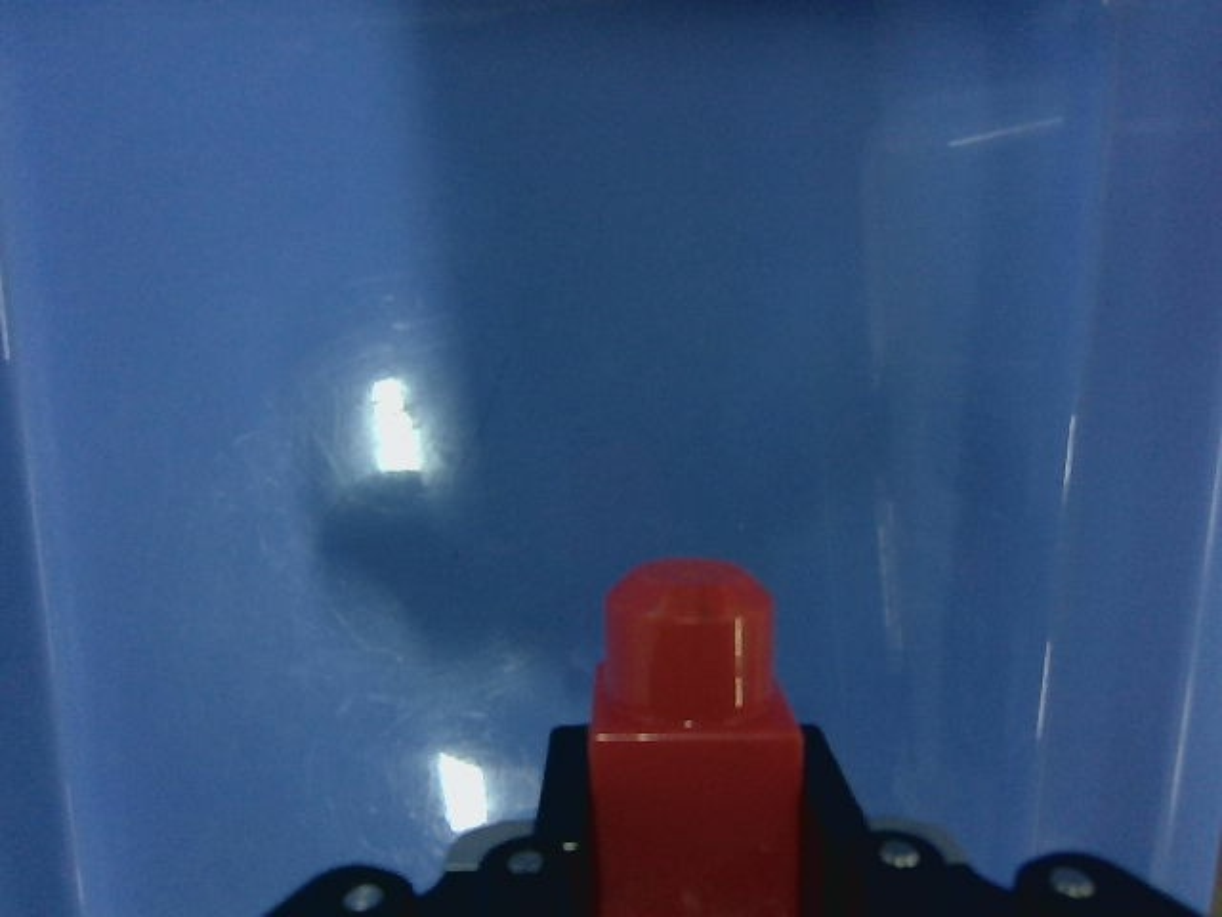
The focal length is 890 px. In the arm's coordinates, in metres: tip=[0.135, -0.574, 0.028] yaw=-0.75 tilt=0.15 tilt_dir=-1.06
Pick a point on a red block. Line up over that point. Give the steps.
Red block: pixel (692, 765)
Going straight down, the gripper lands at: (652, 703)
Gap right in the image ≈ -0.005 m (measured in the arm's xy plane; from this camera angle, the point appears right of the landing spot)
Gap up in the image ≈ 0.017 m (measured in the arm's xy plane; from this camera angle, the point appears below the landing spot)
Image right, in the arm's axes = (cos(yaw), sin(yaw)) = (cos(-0.75), sin(-0.75)) = (0.732, -0.682)
Image up, in the arm's axes = (-sin(yaw), cos(yaw)) = (0.682, 0.732)
Move = gap right · image right + gap up · image up = -0.005 · (0.732, -0.682) + 0.017 · (0.682, 0.732) = (0.008, 0.016) m
New position = tip + move = (0.135, -0.574) + (0.008, 0.016) = (0.143, -0.558) m
Distance to move = √(0.008² + 0.016²) = 0.018 m
Lined up to begin with (within 0.02 m)? 0.018 < 0.02, so yes
